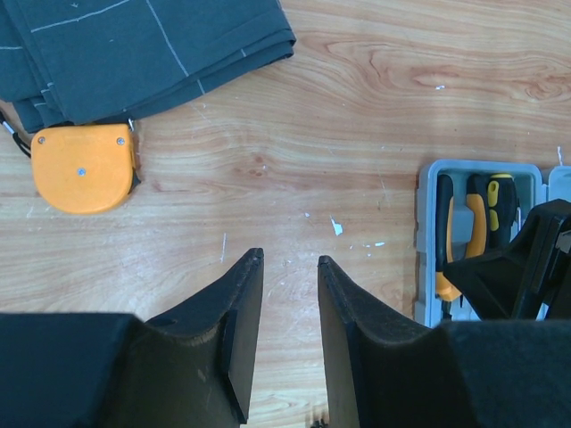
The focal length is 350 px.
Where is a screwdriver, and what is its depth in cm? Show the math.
Location: (502, 200)
Endpoints: (489, 211), (517, 210)
Span in pixels = √((517 - 489)² + (211 - 210)²) = 28 px
Real span ≈ 2.4 cm
Distance = focal length × real span / span in pixels = 350 × 2.4 / 28 = 30.0 cm
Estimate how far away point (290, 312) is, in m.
0.281
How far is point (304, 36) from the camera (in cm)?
27.8
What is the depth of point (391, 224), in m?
0.302
